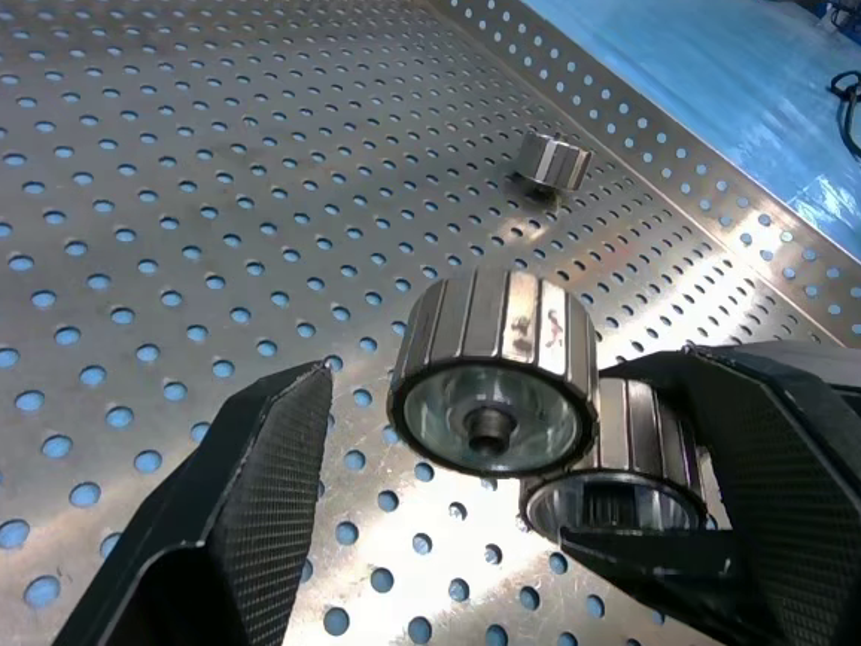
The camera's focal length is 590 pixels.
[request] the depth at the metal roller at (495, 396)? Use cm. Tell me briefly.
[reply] The distance from the camera to the metal roller at (495, 396) is 9.2 centimeters.
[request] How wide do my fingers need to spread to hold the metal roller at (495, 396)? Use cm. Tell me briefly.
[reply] The breadth of the metal roller at (495, 396) is about 3.2 centimeters.
